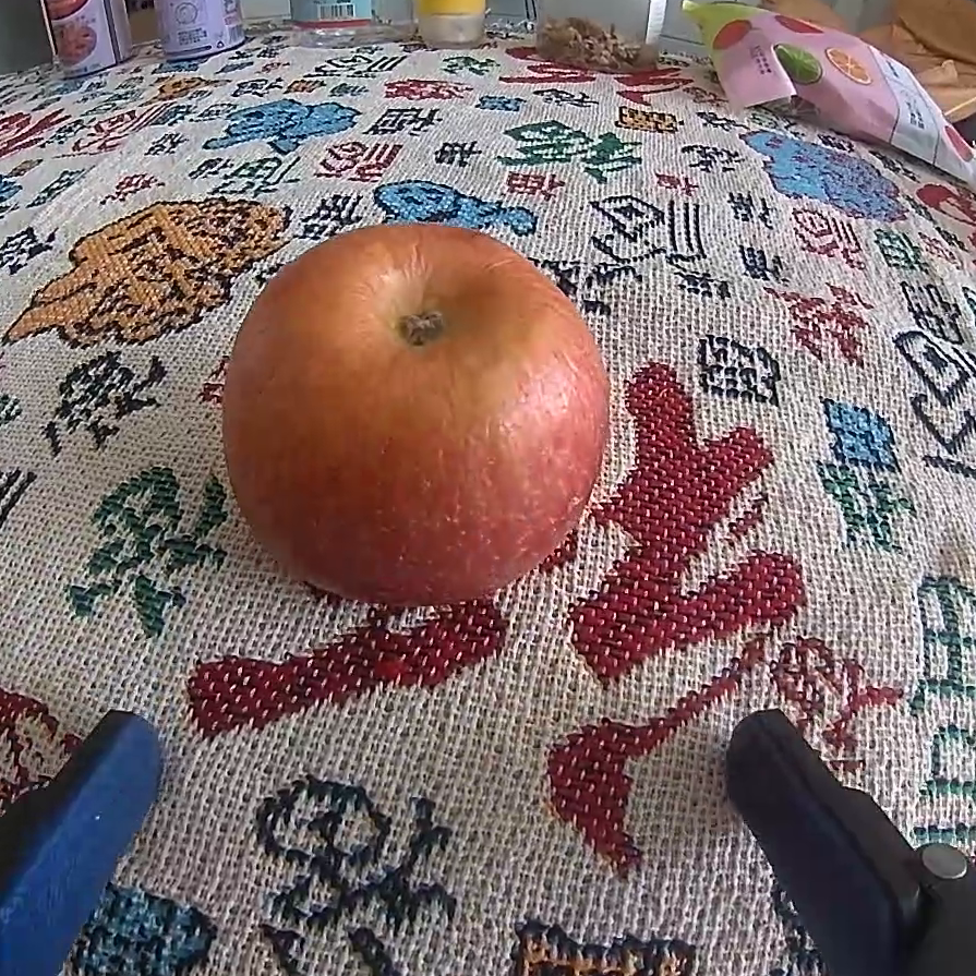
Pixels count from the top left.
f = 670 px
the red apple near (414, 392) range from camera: 9.2 cm
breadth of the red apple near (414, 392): 6.1 cm
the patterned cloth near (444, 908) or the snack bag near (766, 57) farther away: the snack bag
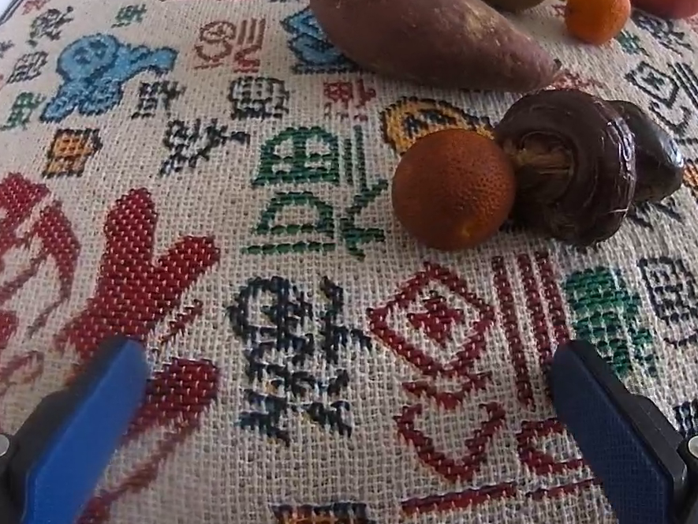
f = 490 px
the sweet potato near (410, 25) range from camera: 14.8 cm
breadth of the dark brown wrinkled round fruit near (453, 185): 3.0 cm
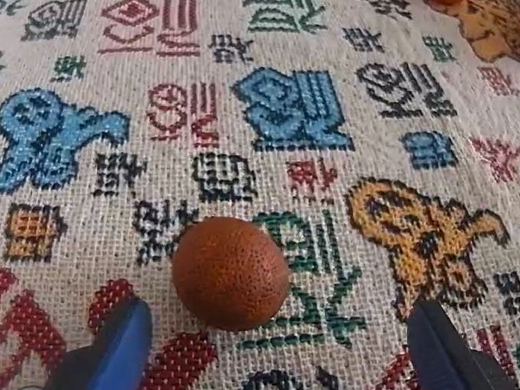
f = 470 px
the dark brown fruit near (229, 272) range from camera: 11.3 cm
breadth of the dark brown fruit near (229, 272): 3.1 cm
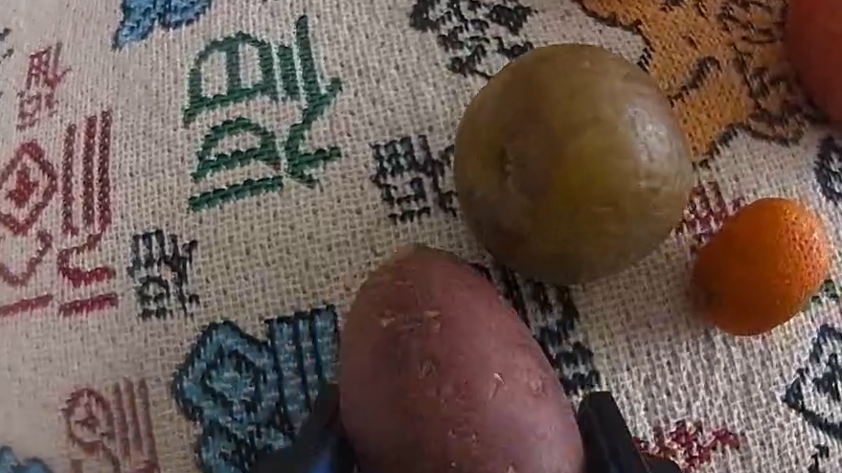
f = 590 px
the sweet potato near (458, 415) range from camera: 9.0 cm
